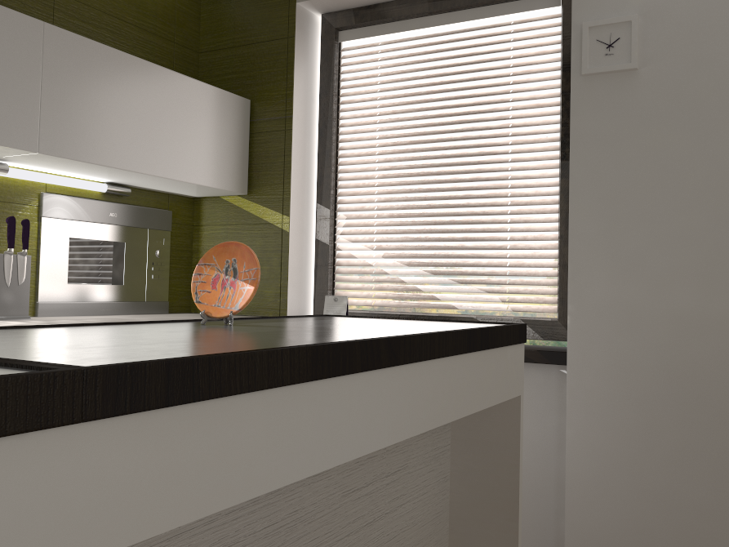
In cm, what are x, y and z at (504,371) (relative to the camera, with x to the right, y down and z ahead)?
(36, 25, 186)

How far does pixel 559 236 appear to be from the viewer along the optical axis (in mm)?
2743

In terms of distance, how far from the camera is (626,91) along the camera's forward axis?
2378 mm

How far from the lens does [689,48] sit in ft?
7.50

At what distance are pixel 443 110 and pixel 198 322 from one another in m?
11.5

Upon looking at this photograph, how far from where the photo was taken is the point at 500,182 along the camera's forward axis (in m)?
13.1

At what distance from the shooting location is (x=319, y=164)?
330 cm

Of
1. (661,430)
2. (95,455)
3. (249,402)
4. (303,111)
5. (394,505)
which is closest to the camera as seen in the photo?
(95,455)

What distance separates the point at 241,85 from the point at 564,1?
1.47 m

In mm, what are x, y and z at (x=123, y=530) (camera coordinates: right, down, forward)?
(-255, 272, 780)

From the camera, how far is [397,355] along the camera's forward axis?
132cm

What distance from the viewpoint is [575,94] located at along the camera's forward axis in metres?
2.46

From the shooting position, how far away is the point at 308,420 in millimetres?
1079

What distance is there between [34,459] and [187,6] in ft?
10.2

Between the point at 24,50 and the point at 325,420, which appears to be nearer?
the point at 325,420

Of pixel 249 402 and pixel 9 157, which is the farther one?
pixel 9 157

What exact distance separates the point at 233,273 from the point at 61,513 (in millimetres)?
985

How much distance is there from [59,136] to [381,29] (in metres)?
1.46

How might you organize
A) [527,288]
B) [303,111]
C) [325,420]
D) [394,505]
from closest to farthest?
[325,420] < [394,505] < [527,288] < [303,111]

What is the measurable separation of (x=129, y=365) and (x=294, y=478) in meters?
0.37

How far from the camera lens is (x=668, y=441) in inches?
90.0

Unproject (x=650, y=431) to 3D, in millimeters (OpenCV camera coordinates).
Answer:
(919, 508, 2314)

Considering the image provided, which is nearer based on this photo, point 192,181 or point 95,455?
point 95,455
